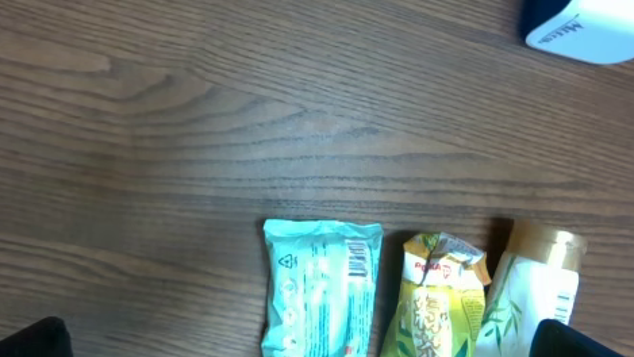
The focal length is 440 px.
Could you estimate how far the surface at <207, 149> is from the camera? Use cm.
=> 29.3 cm
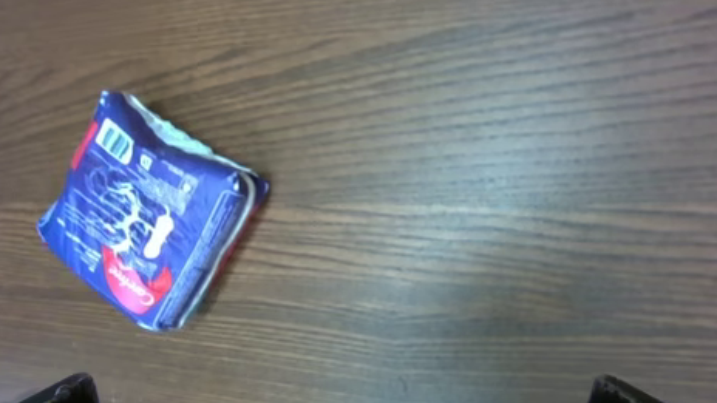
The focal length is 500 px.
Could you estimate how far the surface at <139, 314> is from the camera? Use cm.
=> 33.5 cm
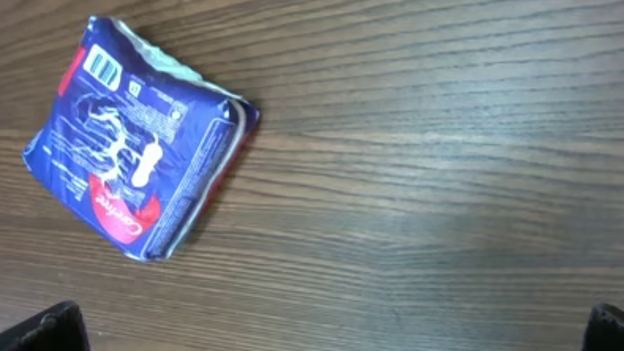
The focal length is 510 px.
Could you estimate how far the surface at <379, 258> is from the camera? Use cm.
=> 34.9 cm
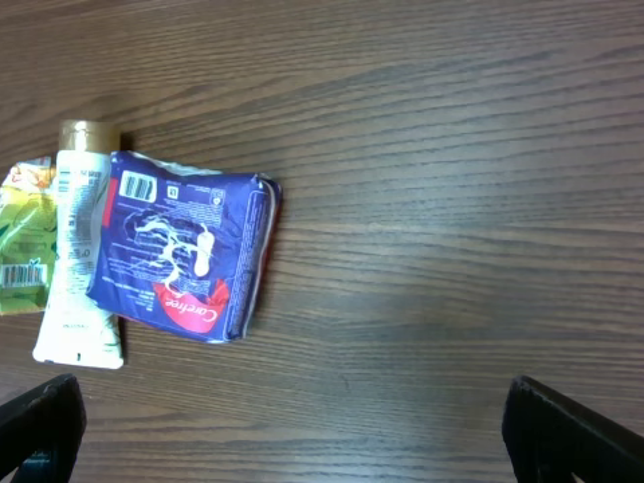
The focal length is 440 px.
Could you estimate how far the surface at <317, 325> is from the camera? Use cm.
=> 34.5 cm
